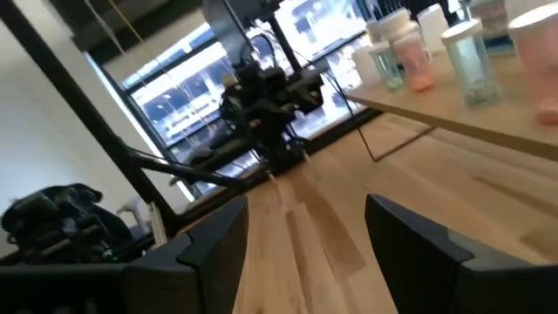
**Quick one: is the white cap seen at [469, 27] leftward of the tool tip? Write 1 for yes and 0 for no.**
0

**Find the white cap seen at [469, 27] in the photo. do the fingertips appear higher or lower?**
lower

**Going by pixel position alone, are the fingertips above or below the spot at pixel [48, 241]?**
above

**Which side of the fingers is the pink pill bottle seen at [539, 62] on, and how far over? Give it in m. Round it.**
right 0.14 m

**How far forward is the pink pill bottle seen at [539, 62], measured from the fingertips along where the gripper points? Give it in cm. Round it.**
8 cm

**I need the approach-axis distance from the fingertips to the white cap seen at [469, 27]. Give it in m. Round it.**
0.12 m

